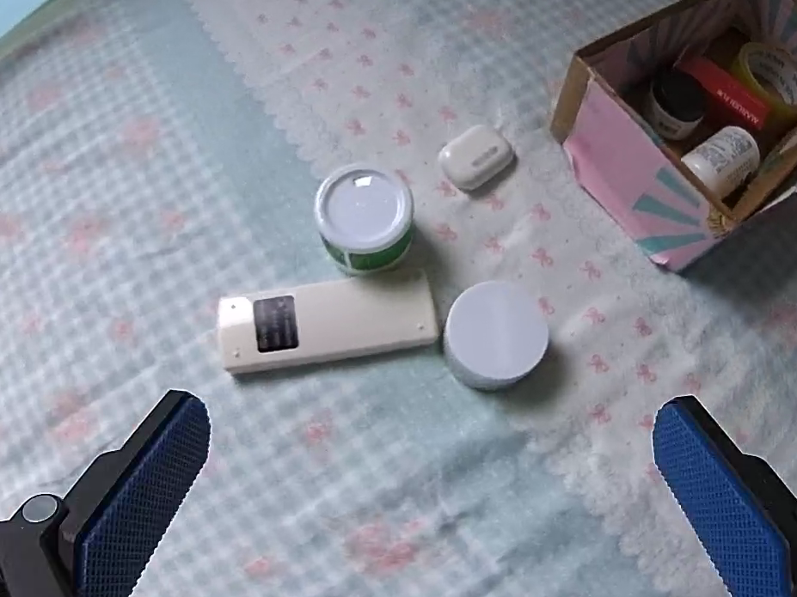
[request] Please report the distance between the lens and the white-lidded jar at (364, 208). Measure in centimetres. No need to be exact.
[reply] 39
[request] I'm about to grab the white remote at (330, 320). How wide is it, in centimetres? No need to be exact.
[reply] 6
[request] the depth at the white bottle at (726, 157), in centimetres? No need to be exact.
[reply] 40
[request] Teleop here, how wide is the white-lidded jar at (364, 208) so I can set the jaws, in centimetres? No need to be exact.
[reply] 7
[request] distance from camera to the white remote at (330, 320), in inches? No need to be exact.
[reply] 15
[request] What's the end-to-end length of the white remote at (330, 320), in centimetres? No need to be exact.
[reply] 17
